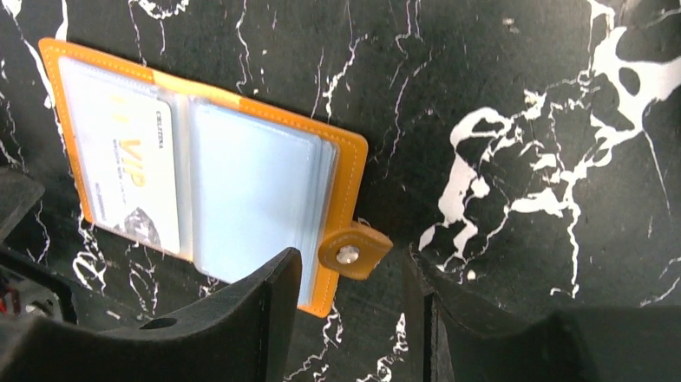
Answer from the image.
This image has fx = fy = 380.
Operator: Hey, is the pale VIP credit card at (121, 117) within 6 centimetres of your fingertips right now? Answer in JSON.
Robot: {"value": false}
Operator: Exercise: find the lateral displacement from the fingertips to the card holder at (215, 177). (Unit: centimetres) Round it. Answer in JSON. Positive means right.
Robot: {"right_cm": -6}
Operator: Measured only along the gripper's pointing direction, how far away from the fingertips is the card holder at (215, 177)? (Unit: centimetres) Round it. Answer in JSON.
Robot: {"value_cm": 4}
